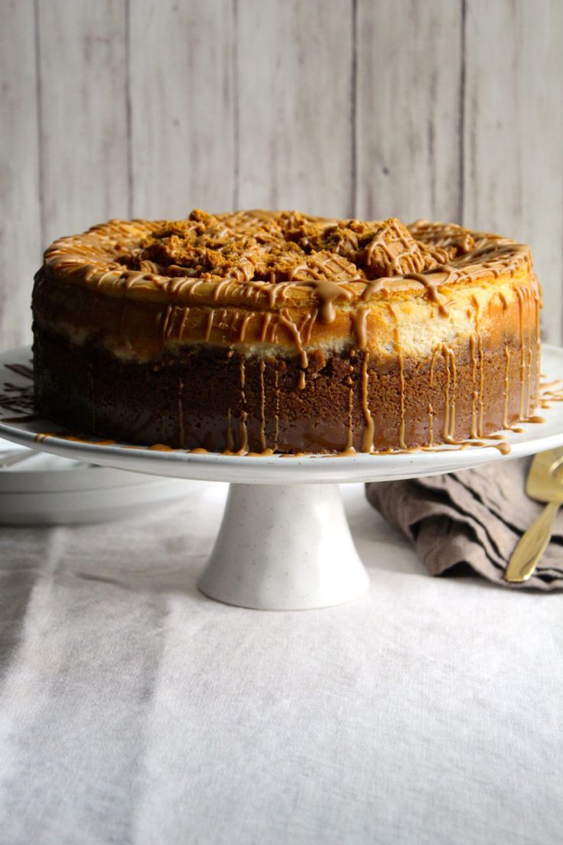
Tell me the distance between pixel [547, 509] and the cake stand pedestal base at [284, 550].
Around 14.5 cm.
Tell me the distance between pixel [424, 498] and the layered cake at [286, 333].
Around 16.9 cm.
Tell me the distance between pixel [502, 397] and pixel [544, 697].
Around 14.4 cm.
